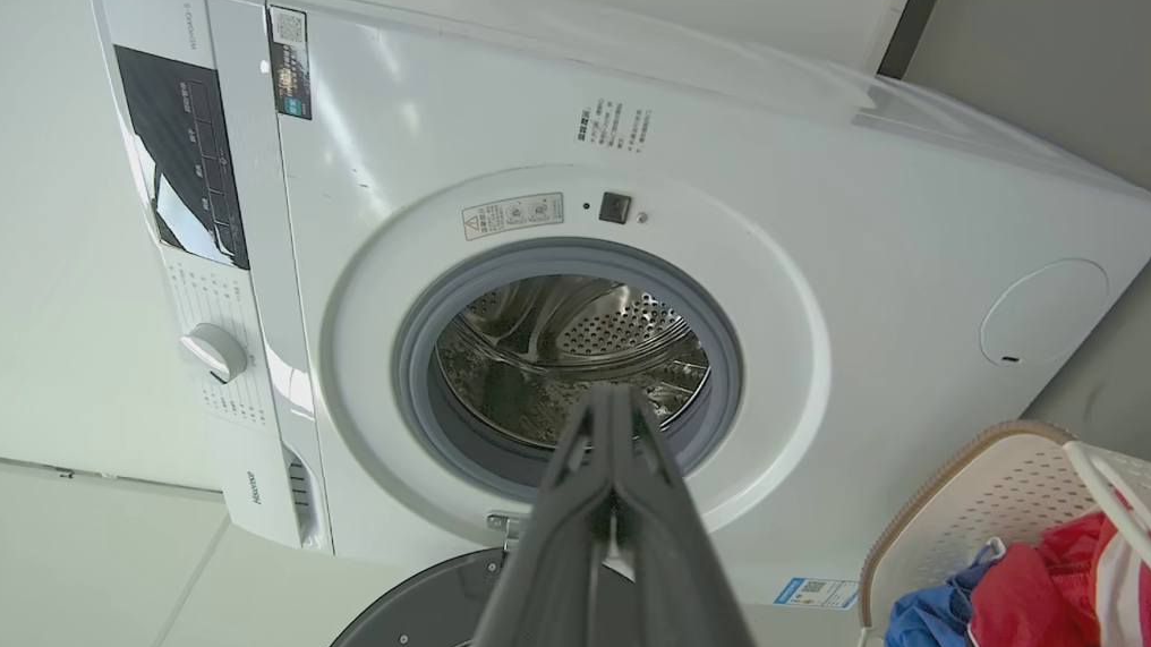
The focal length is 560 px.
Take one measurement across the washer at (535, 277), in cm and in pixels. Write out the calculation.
Real span ~ 80.7 cm
Opposite edges: (180, 343), (1108, 173)
Apparent span = sqrt((1108 - 180)**2 + (343 - 173)**2) = 943 px
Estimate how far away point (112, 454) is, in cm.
143.3
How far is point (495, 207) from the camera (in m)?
0.438
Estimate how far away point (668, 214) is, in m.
0.443
